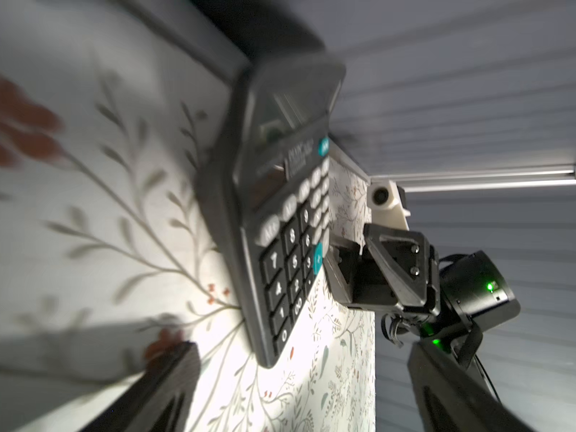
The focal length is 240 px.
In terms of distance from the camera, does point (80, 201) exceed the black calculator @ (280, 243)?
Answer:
no
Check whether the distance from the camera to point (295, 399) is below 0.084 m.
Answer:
no
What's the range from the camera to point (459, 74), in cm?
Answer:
about 18 cm
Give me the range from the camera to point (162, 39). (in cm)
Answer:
about 9 cm
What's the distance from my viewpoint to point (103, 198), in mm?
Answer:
about 73 mm
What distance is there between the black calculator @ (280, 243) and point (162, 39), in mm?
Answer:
about 91 mm
